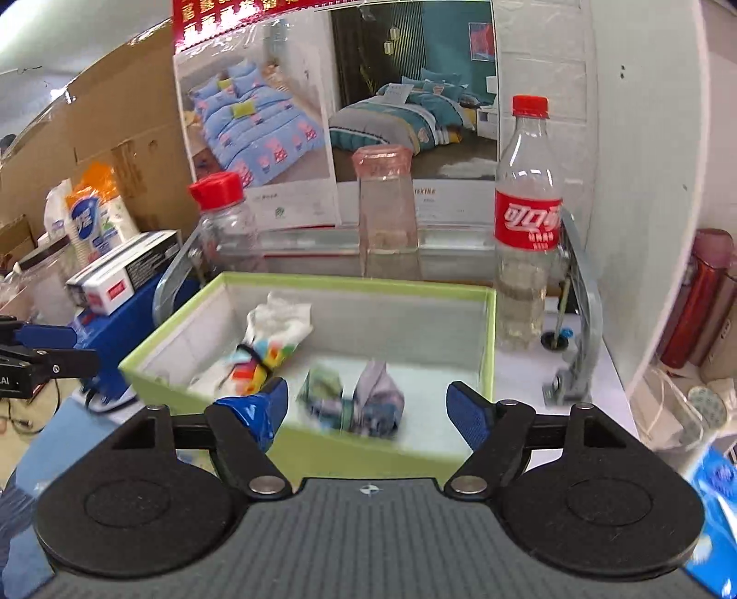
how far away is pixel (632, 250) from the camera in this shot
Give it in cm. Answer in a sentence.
Pixel (632, 250) sits 26 cm from the camera.
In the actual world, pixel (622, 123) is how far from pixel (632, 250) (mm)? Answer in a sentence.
The estimated distance from pixel (632, 250) to pixel (622, 123) is 129 mm.
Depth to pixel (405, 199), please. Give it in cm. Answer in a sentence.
The estimated depth of pixel (405, 199) from the camera is 29 cm.
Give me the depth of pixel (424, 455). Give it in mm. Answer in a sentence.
Pixel (424, 455) appears at a camera distance of 153 mm.
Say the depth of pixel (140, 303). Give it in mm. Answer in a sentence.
In this image, the depth of pixel (140, 303) is roughly 357 mm.
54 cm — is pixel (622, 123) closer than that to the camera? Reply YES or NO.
YES
